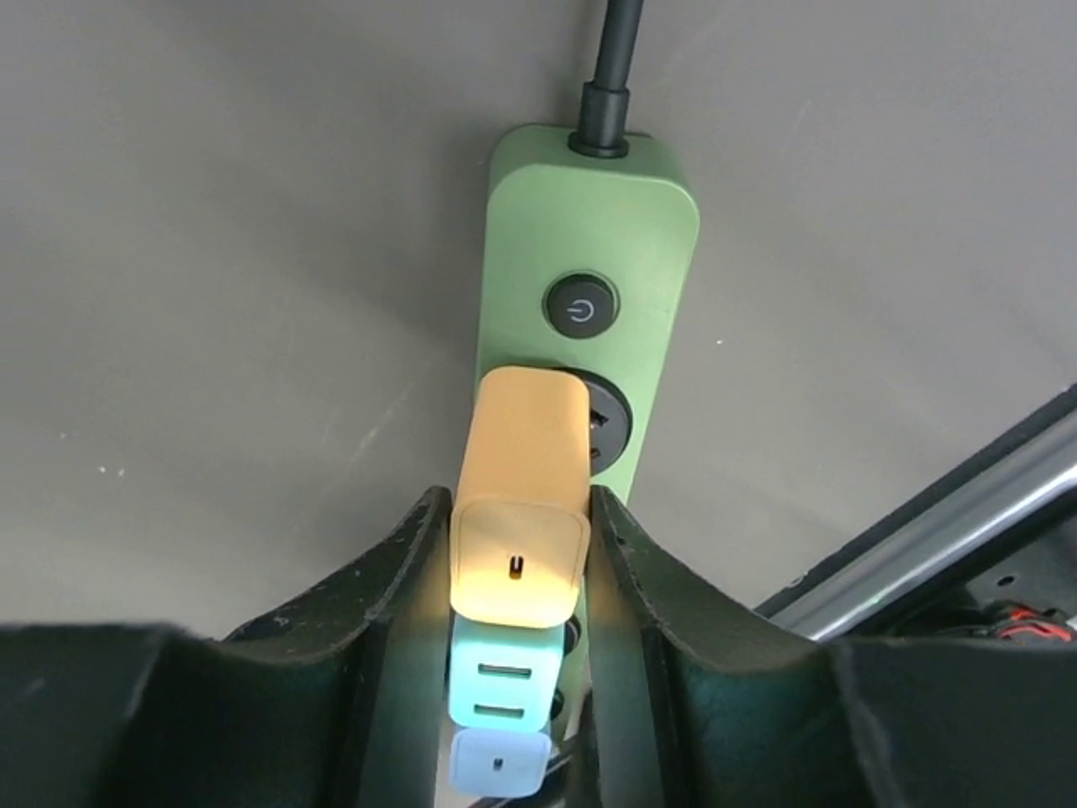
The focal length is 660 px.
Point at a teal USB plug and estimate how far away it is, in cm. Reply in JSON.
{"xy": [502, 665], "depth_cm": 16.4}
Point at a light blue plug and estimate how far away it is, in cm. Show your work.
Position in the image: (492, 761)
Endpoints: (449, 760), (545, 767)
Size in the image = √((545 - 449)² + (767 - 760)²) = 96 px
True size ≈ 2.7 cm
Distance = focal length × true size / size in the image = 660 × 2.7 / 96 = 18.6 cm
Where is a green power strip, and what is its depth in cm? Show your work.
Position in the image: (569, 214)
Endpoints: (481, 301), (674, 322)
Size in the image = √((674 - 481)² + (322 - 301)²) = 194 px
True size ≈ 4.6 cm
Distance = focal length × true size / size in the image = 660 × 4.6 / 194 = 15.6 cm
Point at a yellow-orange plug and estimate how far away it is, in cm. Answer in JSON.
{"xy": [522, 526], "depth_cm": 13.4}
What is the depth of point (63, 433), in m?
0.20
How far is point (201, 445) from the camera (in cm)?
20.4
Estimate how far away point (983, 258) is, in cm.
19.0
